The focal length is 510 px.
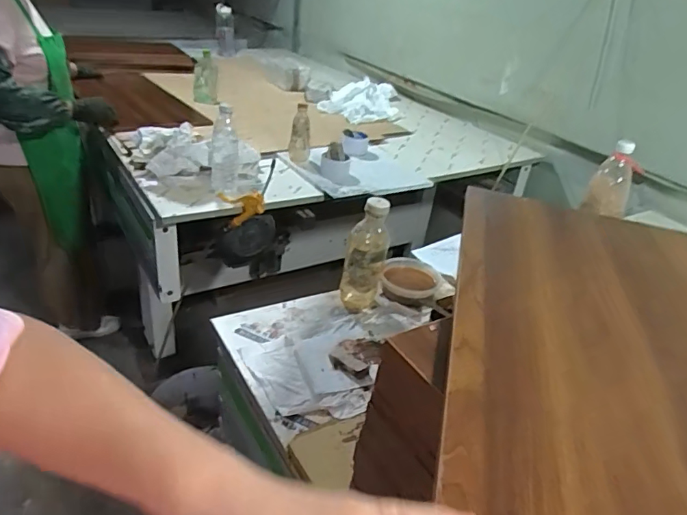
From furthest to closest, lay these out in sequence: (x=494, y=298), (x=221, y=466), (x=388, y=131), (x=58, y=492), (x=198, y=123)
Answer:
(x=388, y=131) → (x=198, y=123) → (x=58, y=492) → (x=494, y=298) → (x=221, y=466)

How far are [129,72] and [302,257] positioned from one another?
102.9 cm

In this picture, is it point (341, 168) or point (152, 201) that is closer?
point (152, 201)

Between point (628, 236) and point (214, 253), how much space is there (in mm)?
1046

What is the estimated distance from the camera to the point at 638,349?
0.45 meters

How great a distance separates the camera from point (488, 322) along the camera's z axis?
1.480 feet

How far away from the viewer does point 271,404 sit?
0.73 m

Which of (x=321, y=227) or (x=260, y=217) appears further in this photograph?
(x=321, y=227)

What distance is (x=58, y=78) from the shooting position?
1516 millimetres

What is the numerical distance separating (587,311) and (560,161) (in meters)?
1.53

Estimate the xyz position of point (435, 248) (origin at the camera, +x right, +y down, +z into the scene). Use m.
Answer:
(0.217, -0.021, 1.202)

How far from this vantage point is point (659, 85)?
161.2 cm

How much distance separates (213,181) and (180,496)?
1.14m

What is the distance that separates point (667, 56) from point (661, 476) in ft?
5.40

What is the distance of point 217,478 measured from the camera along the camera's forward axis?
0.27 meters

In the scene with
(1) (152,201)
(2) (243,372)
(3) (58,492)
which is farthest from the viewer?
(3) (58,492)

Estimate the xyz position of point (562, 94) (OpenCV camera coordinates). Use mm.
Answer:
(792, -592, 1857)

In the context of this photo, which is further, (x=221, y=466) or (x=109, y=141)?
(x=109, y=141)

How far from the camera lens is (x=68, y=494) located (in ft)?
4.71

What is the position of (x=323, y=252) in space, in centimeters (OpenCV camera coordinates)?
(-8.0, -1.9, 206.7)

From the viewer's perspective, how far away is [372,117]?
6.624 feet

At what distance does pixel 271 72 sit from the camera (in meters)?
2.21

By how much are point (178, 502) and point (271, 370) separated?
0.53 m
